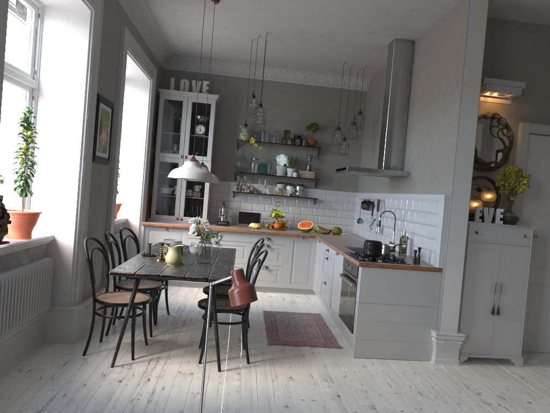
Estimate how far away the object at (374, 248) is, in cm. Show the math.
Endpoints: (363, 248), (382, 248)
Physical size ≈ 17.7 cm
Apparent size = 382 - 363 = 19 px
Focal length ≈ 480 px
Distance from the camera = focal length × physical size / apparent size = 480 × 17.7 / 19 = 447.2 cm
